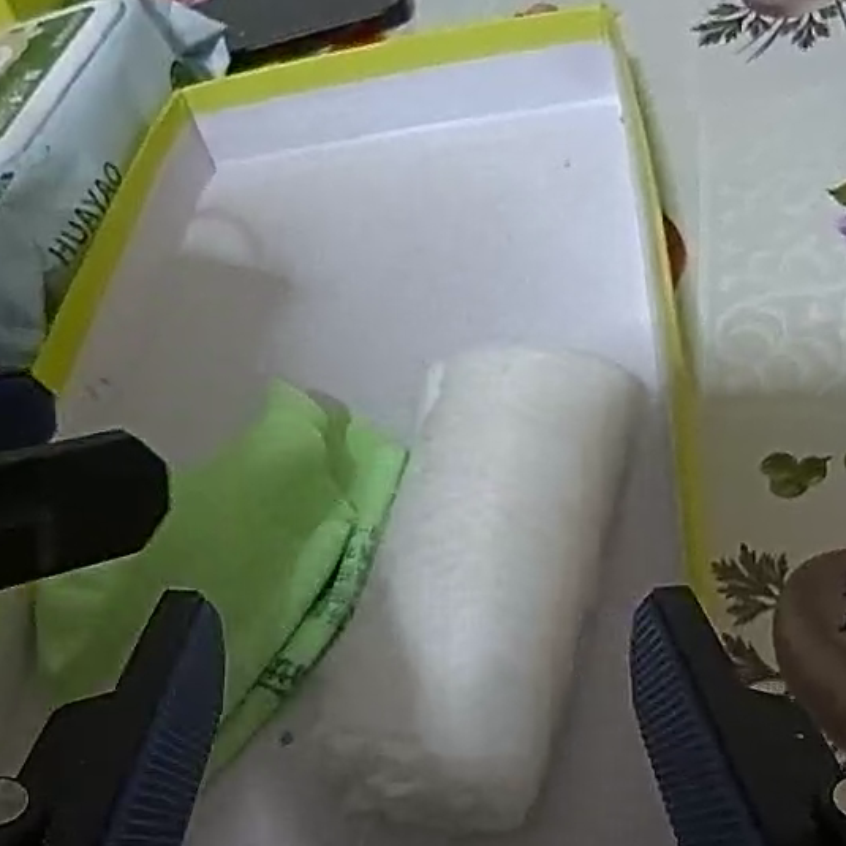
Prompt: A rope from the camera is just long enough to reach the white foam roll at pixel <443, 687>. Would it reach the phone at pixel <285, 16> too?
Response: no

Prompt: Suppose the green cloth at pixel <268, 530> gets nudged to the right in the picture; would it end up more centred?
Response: yes

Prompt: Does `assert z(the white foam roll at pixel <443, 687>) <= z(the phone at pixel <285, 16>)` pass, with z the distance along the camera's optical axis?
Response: yes

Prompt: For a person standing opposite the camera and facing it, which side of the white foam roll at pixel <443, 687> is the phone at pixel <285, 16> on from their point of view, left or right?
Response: right

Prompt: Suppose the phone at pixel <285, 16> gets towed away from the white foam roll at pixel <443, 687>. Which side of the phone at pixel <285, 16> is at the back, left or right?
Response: right

